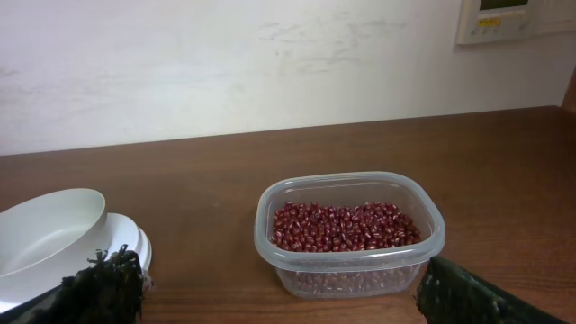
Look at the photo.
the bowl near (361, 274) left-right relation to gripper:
right
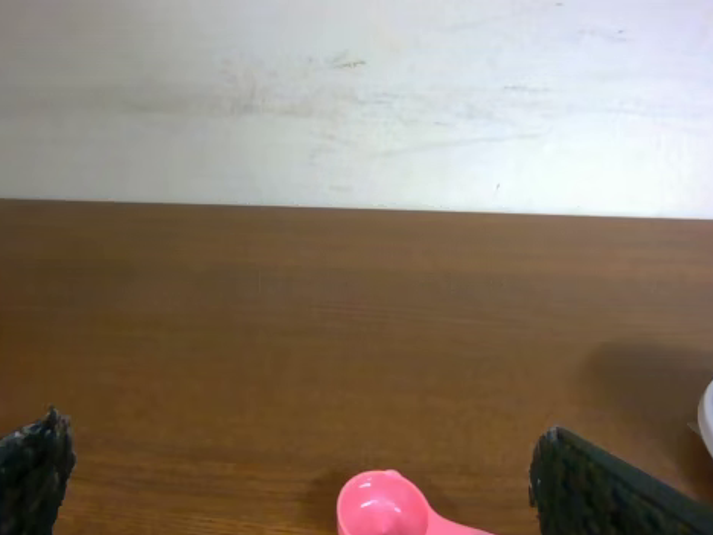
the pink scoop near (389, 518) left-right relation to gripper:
right
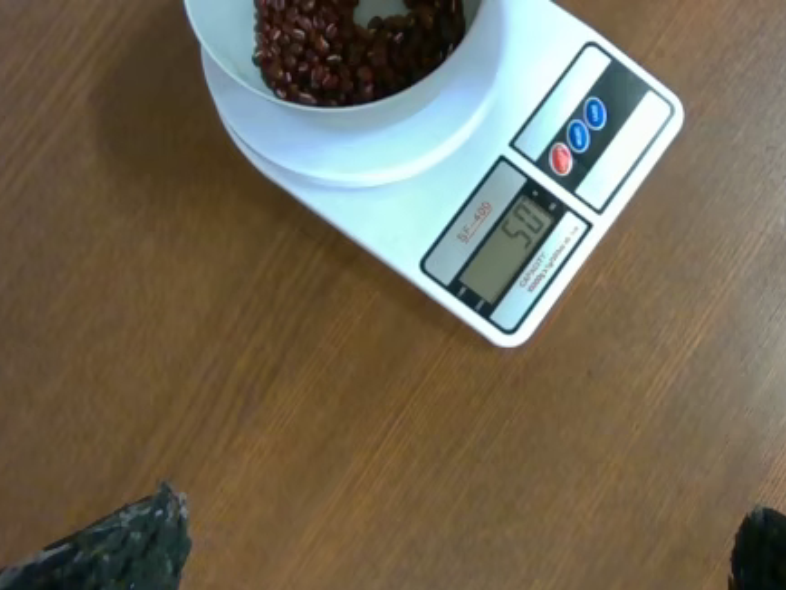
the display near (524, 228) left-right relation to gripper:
right
